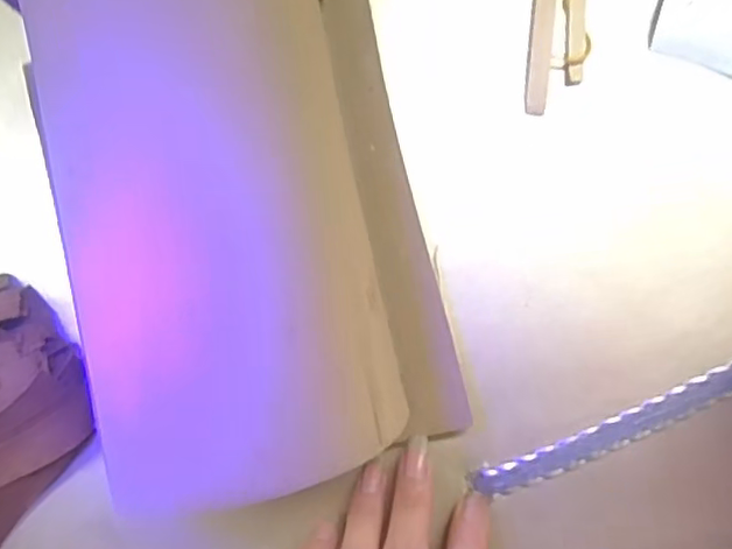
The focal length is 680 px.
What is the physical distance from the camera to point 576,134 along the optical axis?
31.4 centimetres

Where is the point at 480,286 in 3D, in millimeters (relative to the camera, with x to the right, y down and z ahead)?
(48, 5, 309)

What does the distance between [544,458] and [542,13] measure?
19.3 cm

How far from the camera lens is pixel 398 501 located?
0.277m

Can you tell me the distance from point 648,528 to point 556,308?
9.9 cm

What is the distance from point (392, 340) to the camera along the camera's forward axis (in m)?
0.292

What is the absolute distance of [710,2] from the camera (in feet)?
1.051

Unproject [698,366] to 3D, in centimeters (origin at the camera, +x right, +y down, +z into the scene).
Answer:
(13.4, 3.8, 30.6)

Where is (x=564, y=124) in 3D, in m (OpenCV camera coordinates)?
(0.084, -0.066, 0.313)

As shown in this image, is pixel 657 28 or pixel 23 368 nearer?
pixel 23 368

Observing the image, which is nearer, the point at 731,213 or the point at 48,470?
the point at 48,470

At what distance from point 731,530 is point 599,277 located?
4.48 inches

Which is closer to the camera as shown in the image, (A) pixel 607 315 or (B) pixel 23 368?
(B) pixel 23 368

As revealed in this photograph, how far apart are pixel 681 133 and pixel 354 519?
0.706 feet

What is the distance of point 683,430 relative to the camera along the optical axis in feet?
1.028

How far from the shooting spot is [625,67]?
1.039ft

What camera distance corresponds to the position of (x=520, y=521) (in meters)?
0.304

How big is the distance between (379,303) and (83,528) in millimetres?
167

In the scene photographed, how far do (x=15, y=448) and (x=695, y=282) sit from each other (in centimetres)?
29.6

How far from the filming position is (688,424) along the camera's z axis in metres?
0.313

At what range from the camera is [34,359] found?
0.896 ft
